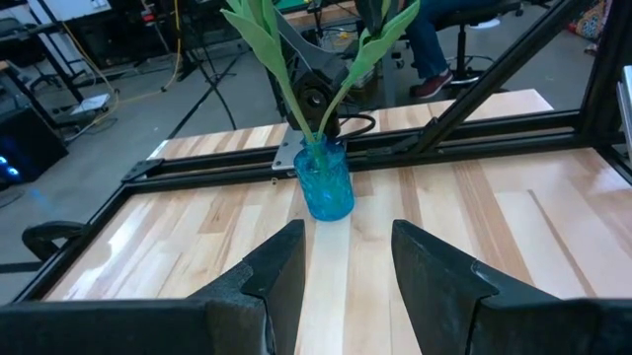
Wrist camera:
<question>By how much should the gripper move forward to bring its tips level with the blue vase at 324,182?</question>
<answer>Roughly 0.271m.</answer>
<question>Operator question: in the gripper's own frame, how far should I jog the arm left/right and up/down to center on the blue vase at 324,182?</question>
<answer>Left: 0.005m / down: 0.081m.</answer>
